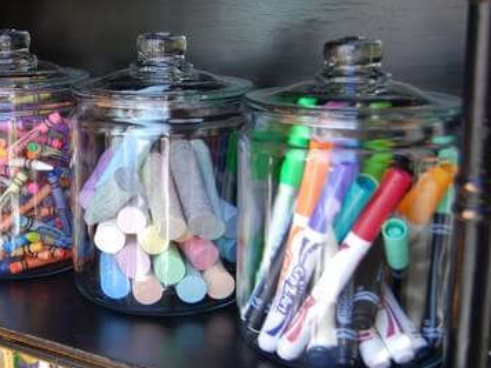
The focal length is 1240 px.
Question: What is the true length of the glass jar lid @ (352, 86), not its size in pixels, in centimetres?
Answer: 13.6 centimetres.

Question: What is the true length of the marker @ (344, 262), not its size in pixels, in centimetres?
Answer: 14.2 centimetres.

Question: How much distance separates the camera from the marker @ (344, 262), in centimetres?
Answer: 79.1 centimetres.

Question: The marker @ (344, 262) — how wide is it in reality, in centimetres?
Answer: 1.5 centimetres.

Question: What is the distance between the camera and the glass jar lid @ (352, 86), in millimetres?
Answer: 833 millimetres.

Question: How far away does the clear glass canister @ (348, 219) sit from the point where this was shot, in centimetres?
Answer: 79.5 centimetres.

